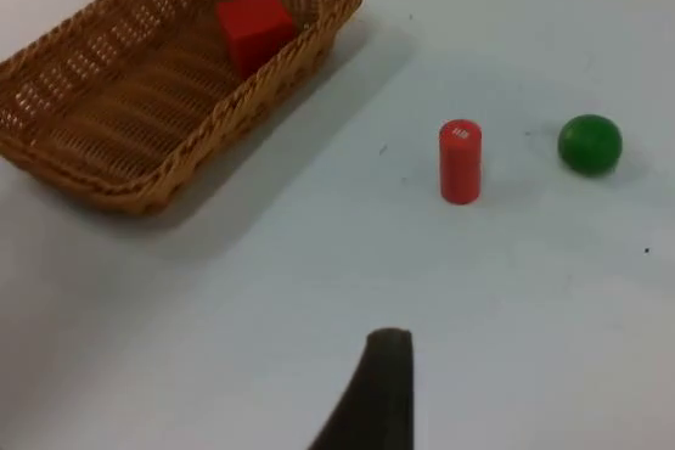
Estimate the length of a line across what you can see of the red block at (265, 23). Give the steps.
Real size: about 5.4 cm
Endpoints: (227, 43), (287, 13)
Size in pixels = sqrt((287 - 227)^2 + (43 - 13)^2) = 67 px
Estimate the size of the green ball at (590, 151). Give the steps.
Real size: about 4.4 cm
Endpoints: (590, 114), (590, 175)
Size in pixels = 175 - 114 = 61 px
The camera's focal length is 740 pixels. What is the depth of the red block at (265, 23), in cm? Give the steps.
Distance = focal length * real size / size in pixels = 740 * 5.4 / 67 = 59.6 cm
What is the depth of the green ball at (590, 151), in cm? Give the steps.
Distance = focal length * real size / size in pixels = 740 * 4.4 / 61 = 53.4 cm
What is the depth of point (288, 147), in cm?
58.5
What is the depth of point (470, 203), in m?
0.53
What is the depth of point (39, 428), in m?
0.43
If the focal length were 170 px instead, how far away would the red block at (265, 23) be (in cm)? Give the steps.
Distance = focal length * real size / size in pixels = 170 * 5.4 / 67 = 13.7 cm
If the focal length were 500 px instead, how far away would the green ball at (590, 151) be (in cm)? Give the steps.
Distance = focal length * real size / size in pixels = 500 * 4.4 / 61 = 36.1 cm
